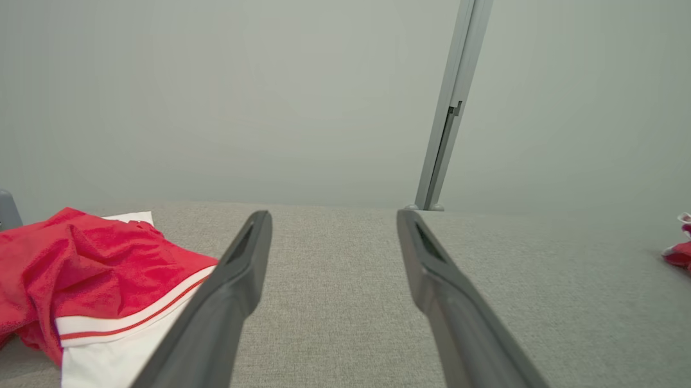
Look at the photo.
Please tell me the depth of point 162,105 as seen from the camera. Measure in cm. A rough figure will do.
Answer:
Maybe 62 cm.
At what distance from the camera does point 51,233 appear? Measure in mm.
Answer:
Roughly 205 mm from the viewpoint.
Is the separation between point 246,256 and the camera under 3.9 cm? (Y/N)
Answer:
N
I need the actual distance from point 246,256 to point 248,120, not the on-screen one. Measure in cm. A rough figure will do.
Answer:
I'd say 63 cm.
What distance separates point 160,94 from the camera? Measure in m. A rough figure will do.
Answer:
Roughly 0.62 m.
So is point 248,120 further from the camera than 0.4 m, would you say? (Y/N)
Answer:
Y
